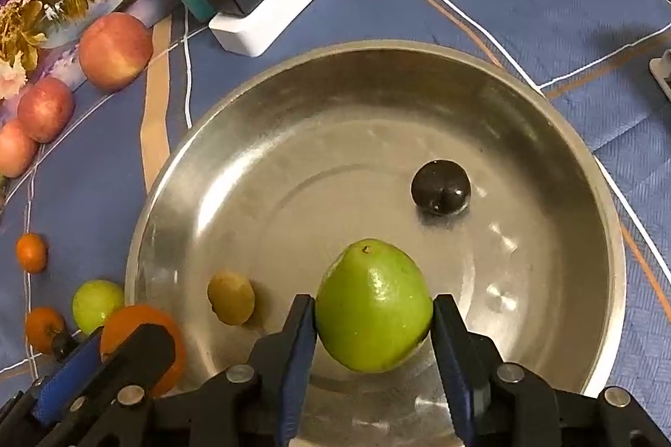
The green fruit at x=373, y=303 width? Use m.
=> 0.035
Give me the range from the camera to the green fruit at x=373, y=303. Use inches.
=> 3.9
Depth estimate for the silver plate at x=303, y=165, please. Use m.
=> 0.200
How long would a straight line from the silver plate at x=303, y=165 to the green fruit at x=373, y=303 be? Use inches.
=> 4.7
